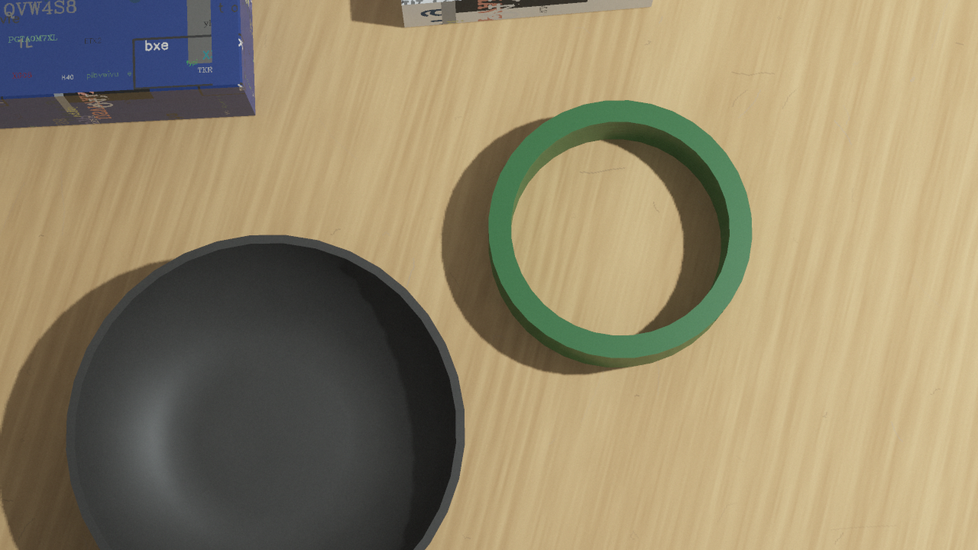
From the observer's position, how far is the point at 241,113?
673 mm

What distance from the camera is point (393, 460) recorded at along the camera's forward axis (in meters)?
0.648

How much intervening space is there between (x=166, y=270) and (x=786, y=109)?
0.757ft

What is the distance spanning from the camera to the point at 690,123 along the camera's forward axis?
653 mm

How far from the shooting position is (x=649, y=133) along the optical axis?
0.661 m

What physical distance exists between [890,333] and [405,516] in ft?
0.606

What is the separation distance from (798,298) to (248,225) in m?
0.199

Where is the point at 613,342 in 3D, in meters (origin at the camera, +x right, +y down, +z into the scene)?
(0.043, 0.023, 0.638)

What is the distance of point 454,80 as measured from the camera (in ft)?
2.232

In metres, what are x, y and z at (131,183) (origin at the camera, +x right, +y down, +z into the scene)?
(-0.130, -0.033, 0.673)

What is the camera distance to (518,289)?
64.2 cm

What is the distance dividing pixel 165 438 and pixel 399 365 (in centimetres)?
8.6

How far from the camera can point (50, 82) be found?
64.0 centimetres

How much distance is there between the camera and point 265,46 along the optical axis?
0.683m

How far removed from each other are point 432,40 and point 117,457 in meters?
0.189

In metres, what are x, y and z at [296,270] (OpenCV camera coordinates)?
(-0.067, -0.002, 0.647)

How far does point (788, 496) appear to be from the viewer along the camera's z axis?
2.142 feet

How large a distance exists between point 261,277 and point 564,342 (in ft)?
0.355
